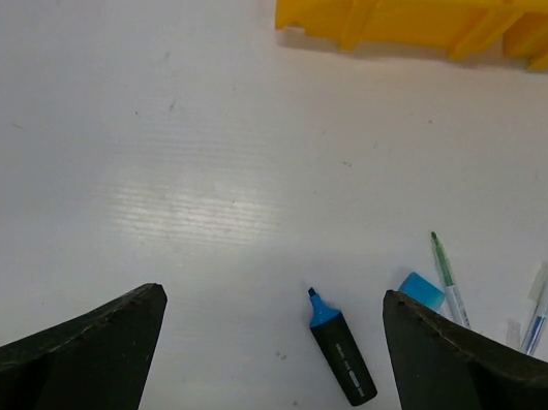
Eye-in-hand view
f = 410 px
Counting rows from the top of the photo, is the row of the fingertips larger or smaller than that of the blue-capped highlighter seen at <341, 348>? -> smaller
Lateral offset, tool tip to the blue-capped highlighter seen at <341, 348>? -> 0.047m right
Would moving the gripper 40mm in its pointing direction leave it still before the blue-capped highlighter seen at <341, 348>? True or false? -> true
